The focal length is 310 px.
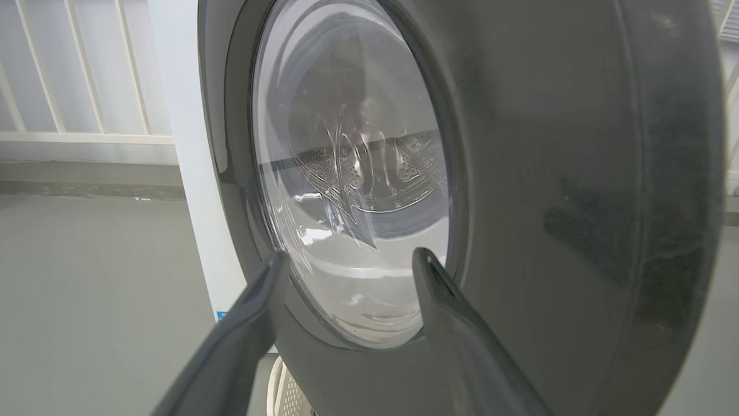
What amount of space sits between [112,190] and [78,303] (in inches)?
22.12

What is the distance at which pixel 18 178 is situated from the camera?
3.439ft

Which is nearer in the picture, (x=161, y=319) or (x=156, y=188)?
(x=161, y=319)

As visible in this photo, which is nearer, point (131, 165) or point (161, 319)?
point (161, 319)

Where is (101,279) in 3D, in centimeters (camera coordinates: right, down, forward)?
(-67.3, 18.0, 73.9)

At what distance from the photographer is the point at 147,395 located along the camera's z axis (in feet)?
1.693

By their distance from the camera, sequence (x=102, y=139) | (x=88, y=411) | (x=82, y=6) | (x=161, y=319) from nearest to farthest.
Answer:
(x=88, y=411) → (x=161, y=319) → (x=82, y=6) → (x=102, y=139)

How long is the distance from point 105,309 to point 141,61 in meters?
0.811

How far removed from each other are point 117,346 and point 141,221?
1.670 ft

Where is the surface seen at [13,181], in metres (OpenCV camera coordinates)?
(-1.302, -0.096, 1.029)

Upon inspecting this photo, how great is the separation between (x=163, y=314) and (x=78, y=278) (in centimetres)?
28.5

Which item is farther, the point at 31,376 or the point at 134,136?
the point at 134,136

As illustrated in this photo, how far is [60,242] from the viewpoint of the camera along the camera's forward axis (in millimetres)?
847

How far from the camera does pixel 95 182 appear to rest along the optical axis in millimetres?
1062

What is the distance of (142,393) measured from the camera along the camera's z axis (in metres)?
0.520

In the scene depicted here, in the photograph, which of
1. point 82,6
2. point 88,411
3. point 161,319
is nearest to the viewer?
point 88,411

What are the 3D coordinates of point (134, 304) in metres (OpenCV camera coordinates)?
(-0.539, 0.222, 0.683)

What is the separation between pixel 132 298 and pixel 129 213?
0.450m

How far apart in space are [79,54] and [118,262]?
0.731 metres

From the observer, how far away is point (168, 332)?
24.80 inches

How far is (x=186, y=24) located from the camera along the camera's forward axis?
0.338 m

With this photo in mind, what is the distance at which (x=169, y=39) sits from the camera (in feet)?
1.129

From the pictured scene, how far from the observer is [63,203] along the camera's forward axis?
1.036 m
